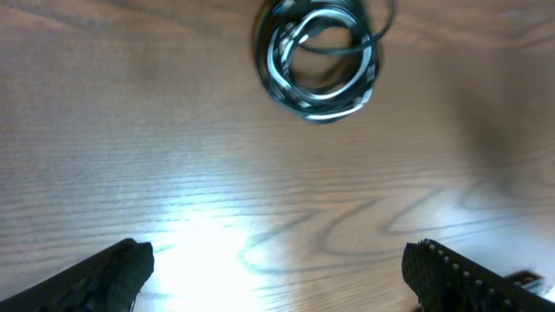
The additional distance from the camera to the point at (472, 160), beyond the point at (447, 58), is 5.8 centimeters.
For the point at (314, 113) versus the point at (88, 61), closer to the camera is the point at (88, 61).
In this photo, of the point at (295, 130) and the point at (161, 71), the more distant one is the point at (295, 130).
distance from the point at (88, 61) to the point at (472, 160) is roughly 46.5 centimeters
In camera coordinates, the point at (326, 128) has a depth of 29.9 centimeters.
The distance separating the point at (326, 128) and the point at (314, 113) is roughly 3.5 centimeters.
